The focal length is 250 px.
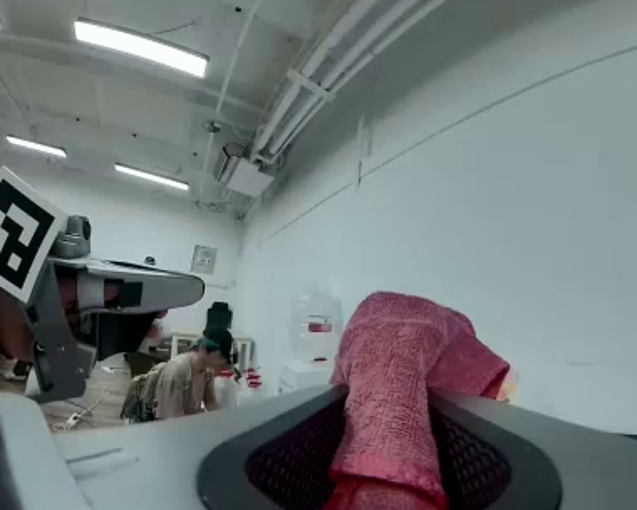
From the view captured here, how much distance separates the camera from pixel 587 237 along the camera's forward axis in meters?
0.478

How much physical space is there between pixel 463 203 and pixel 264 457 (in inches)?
43.84

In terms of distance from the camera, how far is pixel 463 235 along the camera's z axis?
909 mm

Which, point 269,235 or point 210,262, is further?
point 210,262

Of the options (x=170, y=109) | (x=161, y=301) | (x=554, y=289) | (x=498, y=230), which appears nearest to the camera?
(x=161, y=301)

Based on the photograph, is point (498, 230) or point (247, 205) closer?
point (498, 230)

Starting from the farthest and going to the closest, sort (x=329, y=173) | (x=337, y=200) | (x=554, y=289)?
(x=329, y=173) > (x=337, y=200) > (x=554, y=289)

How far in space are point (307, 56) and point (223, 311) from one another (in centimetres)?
463.1

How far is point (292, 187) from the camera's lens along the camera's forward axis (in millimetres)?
3154

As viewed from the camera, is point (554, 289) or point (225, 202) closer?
point (554, 289)

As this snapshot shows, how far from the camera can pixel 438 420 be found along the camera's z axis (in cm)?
7.4

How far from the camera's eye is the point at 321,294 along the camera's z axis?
1618 millimetres

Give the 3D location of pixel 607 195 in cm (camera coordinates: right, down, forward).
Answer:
(83.9, -19.3, 42.8)

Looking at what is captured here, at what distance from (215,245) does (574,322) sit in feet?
18.873

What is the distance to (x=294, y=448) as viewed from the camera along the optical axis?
6.8cm

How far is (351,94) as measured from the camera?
226.8 centimetres

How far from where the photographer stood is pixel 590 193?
1.567 feet

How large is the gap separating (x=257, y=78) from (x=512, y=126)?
276.2 centimetres

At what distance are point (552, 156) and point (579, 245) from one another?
1.143 ft

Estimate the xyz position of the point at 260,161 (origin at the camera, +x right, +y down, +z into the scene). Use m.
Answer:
(-0.783, -1.203, 3.277)

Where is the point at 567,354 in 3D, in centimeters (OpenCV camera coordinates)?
(69.9, 29.8, 46.9)

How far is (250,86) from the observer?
2.699m

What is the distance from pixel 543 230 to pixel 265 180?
344.9 centimetres
